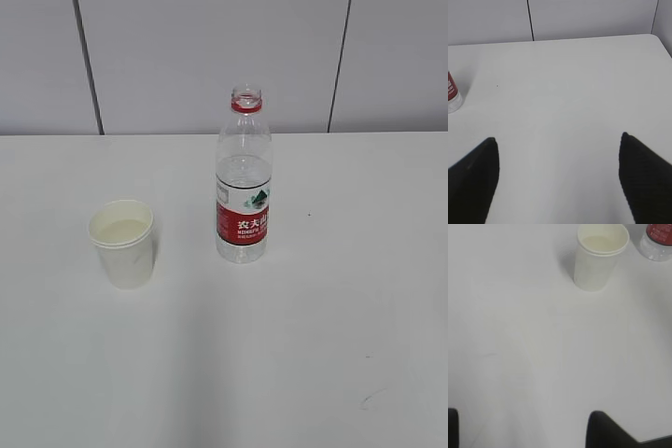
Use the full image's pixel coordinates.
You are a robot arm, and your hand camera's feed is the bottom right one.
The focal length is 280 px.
the cup near (x=600, y=256) in-plane gripper correction:
right by 10.0 cm and up by 5.3 cm
the cup near (x=600, y=256) ahead of fingertips along the approach axis:
28.4 cm
